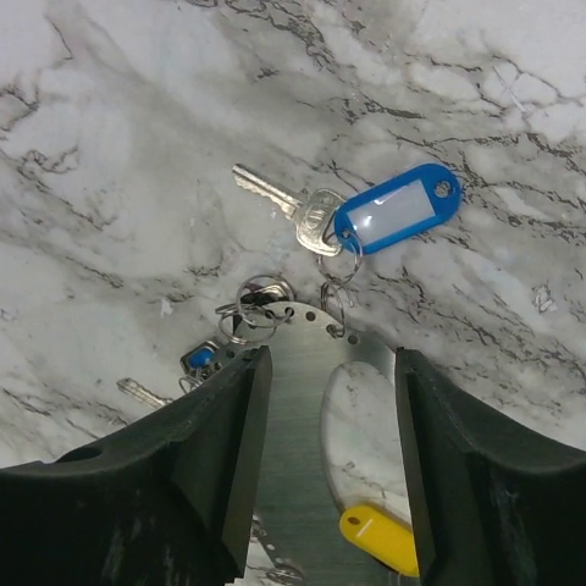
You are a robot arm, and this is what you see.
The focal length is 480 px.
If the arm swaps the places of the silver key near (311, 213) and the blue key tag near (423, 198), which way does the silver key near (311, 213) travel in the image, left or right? right
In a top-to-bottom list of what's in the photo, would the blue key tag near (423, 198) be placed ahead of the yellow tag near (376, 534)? yes
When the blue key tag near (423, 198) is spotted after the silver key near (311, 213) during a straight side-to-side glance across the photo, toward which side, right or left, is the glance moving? right
